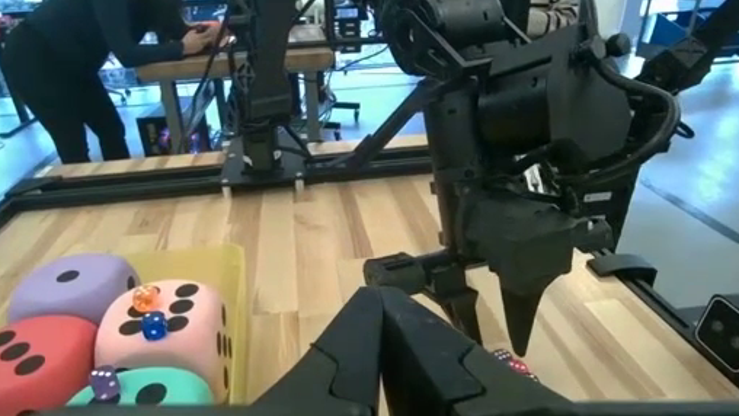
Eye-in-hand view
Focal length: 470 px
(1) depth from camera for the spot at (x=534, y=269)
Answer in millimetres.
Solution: 296
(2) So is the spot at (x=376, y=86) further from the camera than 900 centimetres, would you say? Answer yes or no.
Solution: no
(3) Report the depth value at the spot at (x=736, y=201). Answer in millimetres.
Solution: 2488
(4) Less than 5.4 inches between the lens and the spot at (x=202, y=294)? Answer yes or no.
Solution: no
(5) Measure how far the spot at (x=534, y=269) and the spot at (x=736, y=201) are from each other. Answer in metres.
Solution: 2.806
